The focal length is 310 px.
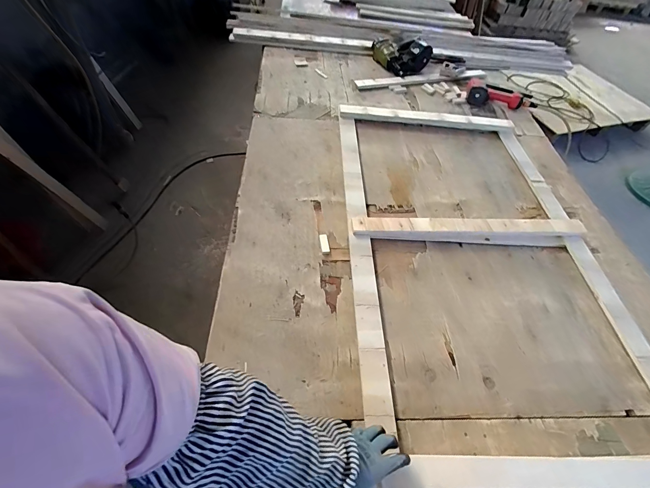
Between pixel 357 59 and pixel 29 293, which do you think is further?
pixel 357 59

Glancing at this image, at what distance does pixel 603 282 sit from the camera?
2.982 feet

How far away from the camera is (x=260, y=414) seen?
363 mm

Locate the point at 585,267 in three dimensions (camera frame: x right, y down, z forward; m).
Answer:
(0.791, 0.072, 0.954)

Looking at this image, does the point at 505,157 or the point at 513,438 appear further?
the point at 505,157

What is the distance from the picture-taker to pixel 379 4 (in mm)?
1905

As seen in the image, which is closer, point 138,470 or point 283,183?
point 138,470

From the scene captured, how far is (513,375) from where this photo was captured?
76.2 centimetres

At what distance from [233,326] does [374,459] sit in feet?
1.426

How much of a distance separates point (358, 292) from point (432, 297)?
0.698 ft

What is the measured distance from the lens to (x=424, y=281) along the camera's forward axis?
2.948 ft

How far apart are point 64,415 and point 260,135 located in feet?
4.051

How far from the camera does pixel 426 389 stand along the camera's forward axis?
727 millimetres

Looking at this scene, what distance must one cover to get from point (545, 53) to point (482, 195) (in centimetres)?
122.6

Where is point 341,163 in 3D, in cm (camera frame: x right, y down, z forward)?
(6.2, -29.4, 115.5)

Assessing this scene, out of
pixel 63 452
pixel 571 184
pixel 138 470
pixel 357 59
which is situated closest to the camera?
pixel 63 452

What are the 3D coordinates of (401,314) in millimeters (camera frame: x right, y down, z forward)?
(201, 187, 826)

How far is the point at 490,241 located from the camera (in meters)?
0.983

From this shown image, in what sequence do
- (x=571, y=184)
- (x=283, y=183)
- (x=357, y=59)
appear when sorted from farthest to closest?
(x=357, y=59) → (x=571, y=184) → (x=283, y=183)

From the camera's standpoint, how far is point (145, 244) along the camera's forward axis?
177.3 cm

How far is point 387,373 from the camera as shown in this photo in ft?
2.343

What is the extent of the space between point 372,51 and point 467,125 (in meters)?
0.669

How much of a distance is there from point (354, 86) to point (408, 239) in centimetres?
87.8
